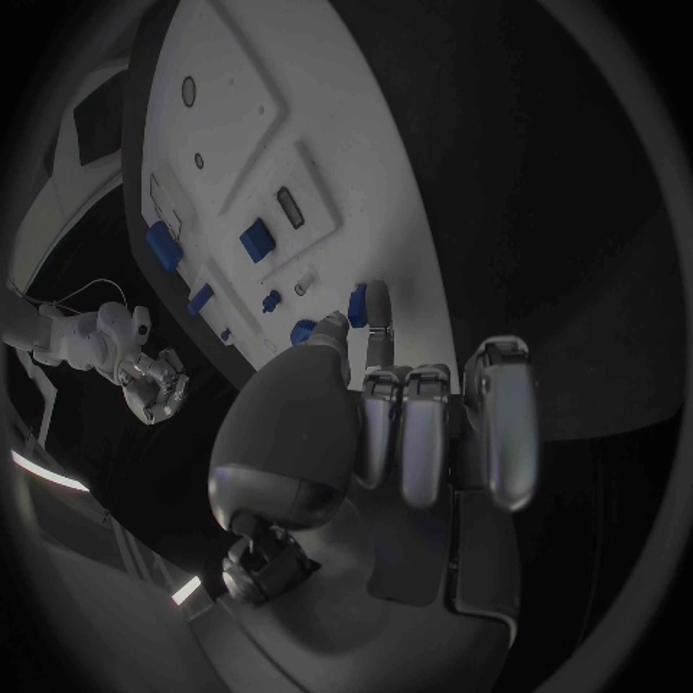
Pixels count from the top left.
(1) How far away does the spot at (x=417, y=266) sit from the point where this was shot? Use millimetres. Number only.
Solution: 119
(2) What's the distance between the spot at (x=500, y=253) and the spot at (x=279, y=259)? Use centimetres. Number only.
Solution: 16.2
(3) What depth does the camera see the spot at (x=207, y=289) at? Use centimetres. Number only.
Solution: 21.7
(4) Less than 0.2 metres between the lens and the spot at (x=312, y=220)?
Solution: yes
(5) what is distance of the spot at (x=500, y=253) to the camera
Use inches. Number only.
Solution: 3.6
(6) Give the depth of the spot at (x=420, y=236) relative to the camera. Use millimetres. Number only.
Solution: 105
